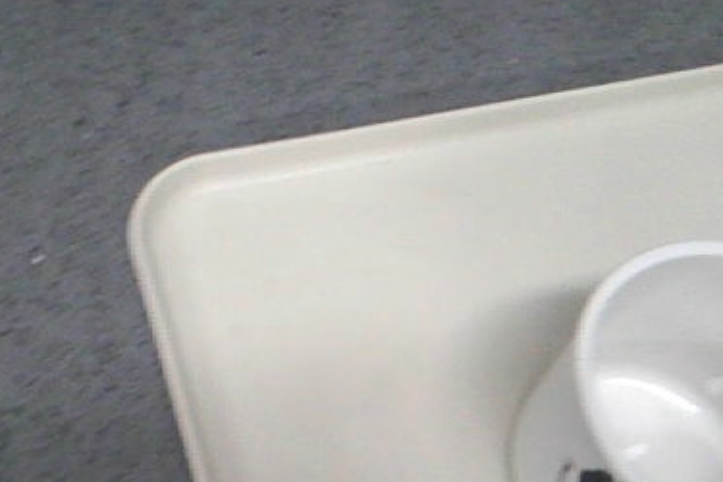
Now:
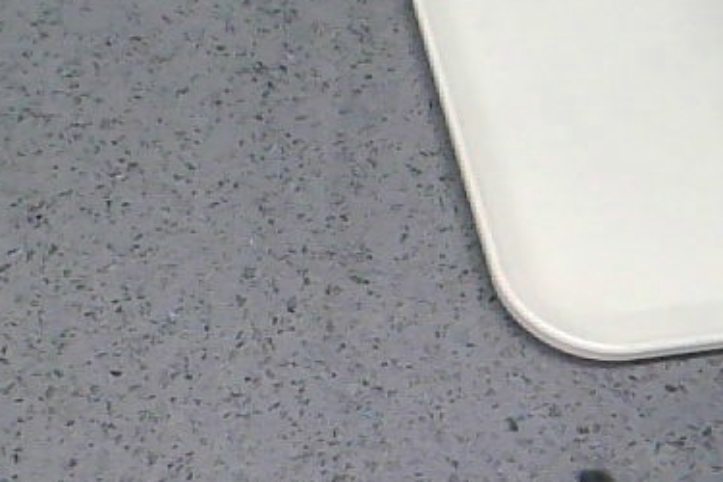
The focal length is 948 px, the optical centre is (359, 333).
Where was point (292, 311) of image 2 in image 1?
out of view
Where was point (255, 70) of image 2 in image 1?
out of view
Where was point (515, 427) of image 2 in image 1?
out of view
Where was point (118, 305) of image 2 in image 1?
out of view
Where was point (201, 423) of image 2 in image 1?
out of view
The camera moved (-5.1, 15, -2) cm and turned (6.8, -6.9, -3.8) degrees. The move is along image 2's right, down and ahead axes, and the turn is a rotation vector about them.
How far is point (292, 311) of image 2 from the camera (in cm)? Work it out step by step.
Same point in image 1: out of view, so can't triangulate
Estimated depth ≈ 28.7 cm
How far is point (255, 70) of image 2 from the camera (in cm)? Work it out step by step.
Same point in image 1: out of view, so can't triangulate
Estimated depth ≈ 33.5 cm
